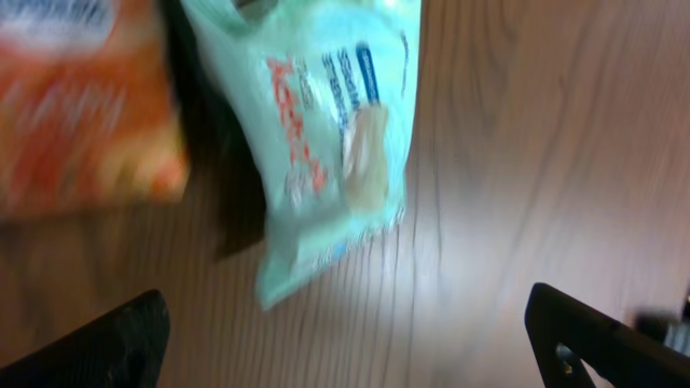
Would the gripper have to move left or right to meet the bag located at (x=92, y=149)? left
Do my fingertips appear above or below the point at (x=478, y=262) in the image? below
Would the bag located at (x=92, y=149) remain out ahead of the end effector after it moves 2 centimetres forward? yep
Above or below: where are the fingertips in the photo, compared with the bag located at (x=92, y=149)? below
